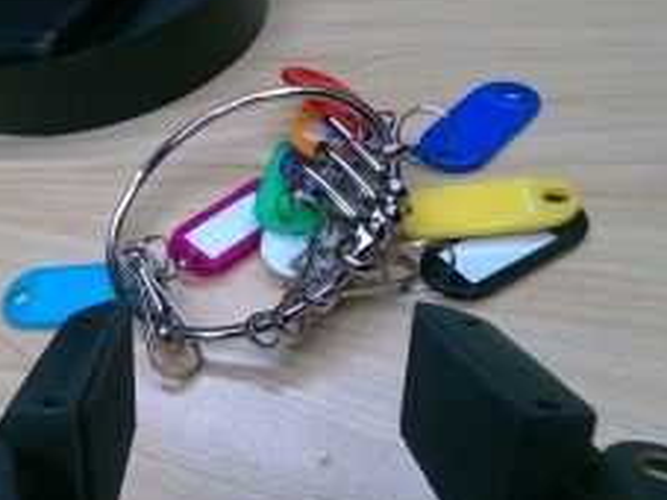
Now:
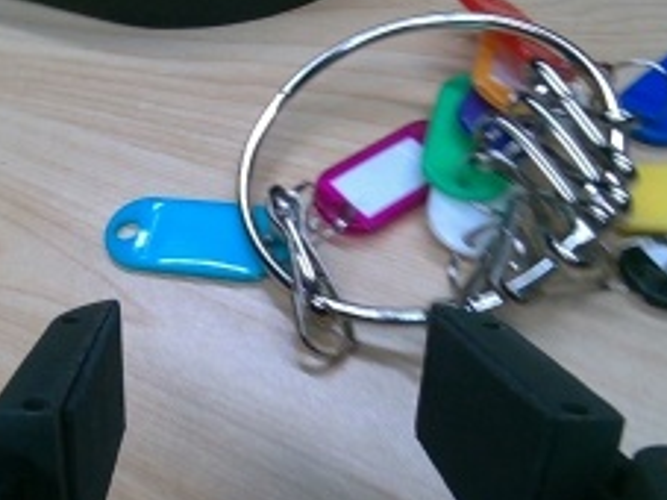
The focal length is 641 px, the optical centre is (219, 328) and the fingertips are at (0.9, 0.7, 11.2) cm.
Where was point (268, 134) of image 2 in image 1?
[134, 204]
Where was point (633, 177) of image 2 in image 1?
[407, 195]
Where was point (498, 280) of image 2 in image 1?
[307, 292]
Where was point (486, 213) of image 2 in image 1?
[305, 241]
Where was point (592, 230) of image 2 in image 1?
[371, 239]
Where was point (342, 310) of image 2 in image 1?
[186, 334]
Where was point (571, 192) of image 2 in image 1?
[354, 212]
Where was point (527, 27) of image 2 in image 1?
[327, 92]
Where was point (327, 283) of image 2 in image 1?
[175, 315]
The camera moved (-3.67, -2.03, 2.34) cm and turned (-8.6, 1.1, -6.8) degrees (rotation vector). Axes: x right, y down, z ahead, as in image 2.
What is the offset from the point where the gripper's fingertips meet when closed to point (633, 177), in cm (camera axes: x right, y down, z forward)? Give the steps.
Match in image 1: (407, 195)
Lens distortion: small
Without the rotation = (407, 195) rotated by (8.6, -1.1, 6.8) degrees = (422, 116)
Shift in x = 422 - 633 = -211 px
Pixels from centre = 422 - 219 = 203 px
Depth = (focal length * move right - pixels from centre * move ahead) / shift = (641 * (-3.67) - 203 * 2.34) / (-211) = (-2352.47 - 475.02) / (-211) = -2827.49 / (-211) = 13.4 cm
Right of the camera = (x - centre x) * depth / focal length = (633 - 219) * 13.4 / 641 = 8.7 cm
Down from the camera = (y - centre y) * depth / focal length = (177 - 328) * 13.4 / 641 = -3.2 cm
Offset = (right, down, depth) - fingertips = (8.7, -3.2, 13.4) - (0.9, 0.7, 11.2) = (7.8, -3.9, 2.2) cm
Would the fingertips close on that exact spot? no
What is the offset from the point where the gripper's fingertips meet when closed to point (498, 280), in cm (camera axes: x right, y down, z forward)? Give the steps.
Match in image 1: (307, 292)
Lens distortion: small
Without the rotation = (307, 292) rotated by (8.6, -1.1, 6.8) degrees = (305, 205)
Shift in x = 305 - 498 = -193 px
Pixels from centre = 305 - 219 = 86 px
Depth = (focal length * move right - pixels from centre * move ahead) / shift = (641 * (-3.67) - 86 * 2.34) / (-193) = (-2352.47 - 201.24) / (-193) = -2553.71 / (-193) = 13.2 cm
Right of the camera = (x - centre x) * depth / focal length = (498 - 219) * 13.2 / 641 = 5.7 cm
Down from the camera = (y - centre y) * depth / focal length = (280 - 328) * 13.2 / 641 = -1.0 cm
Offset = (right, down, depth) - fingertips = (5.7, -1.0, 13.2) - (0.9, 0.7, 11.2) = (4.8, -1.7, 2.0) cm
Would the fingertips close on that exact spot? no
